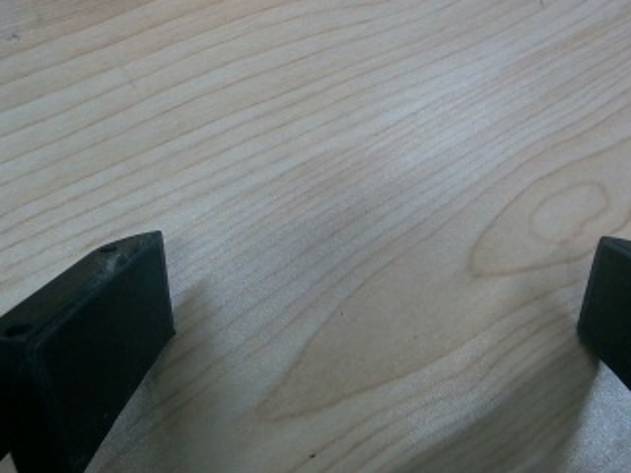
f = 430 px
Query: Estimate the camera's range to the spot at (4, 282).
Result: Roughly 10.4cm from the viewpoint.
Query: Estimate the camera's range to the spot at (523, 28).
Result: Roughly 13.4cm from the viewpoint.
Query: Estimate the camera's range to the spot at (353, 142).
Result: Roughly 11.7cm from the viewpoint.
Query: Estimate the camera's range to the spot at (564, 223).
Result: Roughly 10.5cm from the viewpoint.
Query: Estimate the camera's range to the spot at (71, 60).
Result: Roughly 13.4cm from the viewpoint.
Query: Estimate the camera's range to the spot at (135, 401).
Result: Roughly 9.1cm from the viewpoint.
